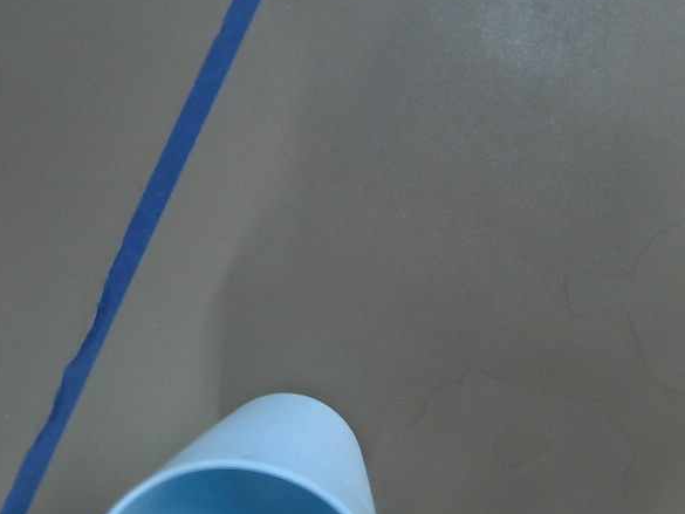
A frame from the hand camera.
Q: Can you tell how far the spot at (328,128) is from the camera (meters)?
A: 0.204 m
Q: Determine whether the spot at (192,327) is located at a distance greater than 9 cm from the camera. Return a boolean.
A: true
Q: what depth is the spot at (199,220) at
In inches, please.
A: 8.2 in
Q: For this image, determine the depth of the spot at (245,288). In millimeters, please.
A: 207 mm
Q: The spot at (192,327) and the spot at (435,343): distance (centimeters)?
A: 9.4 cm
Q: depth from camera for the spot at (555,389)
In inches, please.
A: 8.0 in
